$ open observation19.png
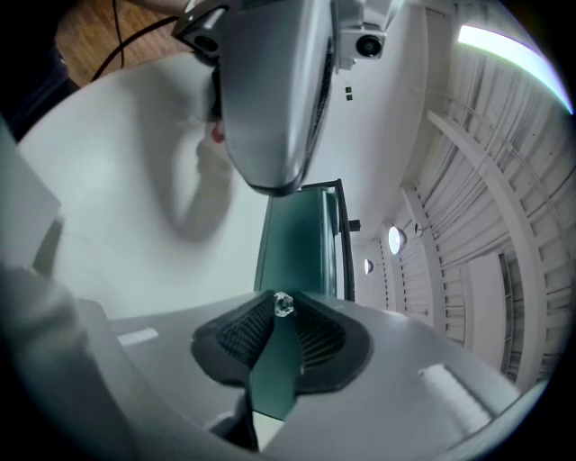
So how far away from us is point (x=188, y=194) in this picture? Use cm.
11.1 centimeters.
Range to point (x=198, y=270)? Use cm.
11.4 centimeters.
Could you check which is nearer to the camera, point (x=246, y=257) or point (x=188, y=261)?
Point (x=188, y=261).
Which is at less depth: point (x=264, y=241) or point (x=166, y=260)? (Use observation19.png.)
Point (x=166, y=260).
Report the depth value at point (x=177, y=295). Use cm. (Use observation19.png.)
8.7 centimeters.
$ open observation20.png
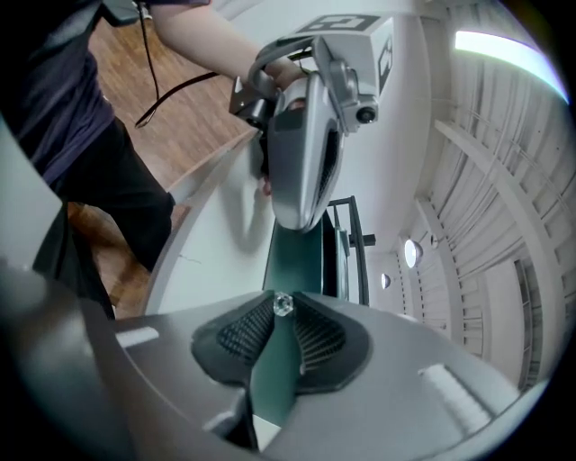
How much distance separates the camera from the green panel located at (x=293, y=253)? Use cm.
16.0 centimeters.
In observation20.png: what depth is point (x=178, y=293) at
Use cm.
6.9 centimeters.
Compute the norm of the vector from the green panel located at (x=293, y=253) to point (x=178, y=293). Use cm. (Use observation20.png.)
12.0 centimeters.
